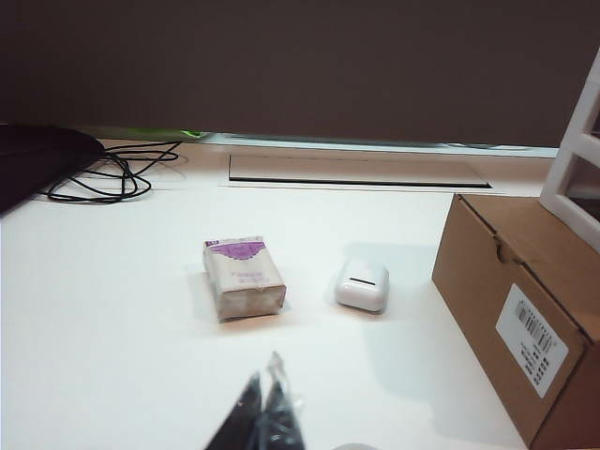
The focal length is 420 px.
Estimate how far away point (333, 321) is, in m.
0.336
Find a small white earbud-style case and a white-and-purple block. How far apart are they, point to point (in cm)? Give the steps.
Small white earbud-style case: pixel (363, 284), depth ≈ 34.1 cm
White-and-purple block: pixel (242, 276), depth ≈ 32.5 cm
Difference in the image plane ≈ 9.5 cm
Depth difference = 34.1 - 32.5 = 1.6 cm
Total distance = √(difference in the image plane² + depth difference²) = √(9.5² + 1.6²) = 9.6 cm
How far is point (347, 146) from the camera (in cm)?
70.0
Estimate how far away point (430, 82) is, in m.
0.663
